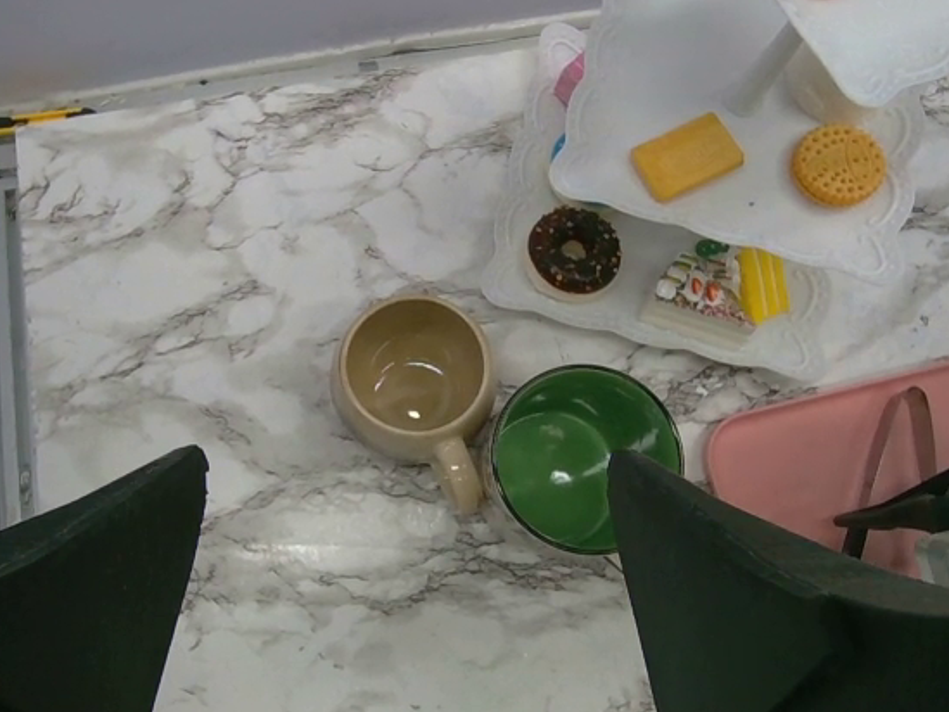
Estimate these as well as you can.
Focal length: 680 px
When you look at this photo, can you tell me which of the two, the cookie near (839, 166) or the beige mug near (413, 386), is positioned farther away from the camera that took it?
The beige mug
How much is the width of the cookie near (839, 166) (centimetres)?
5.0 centimetres
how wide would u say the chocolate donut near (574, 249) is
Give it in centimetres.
6.5 centimetres
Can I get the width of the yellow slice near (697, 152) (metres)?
0.035 metres
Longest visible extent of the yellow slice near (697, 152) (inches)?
2.3 inches
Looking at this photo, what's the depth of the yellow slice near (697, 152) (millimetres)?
374 millimetres
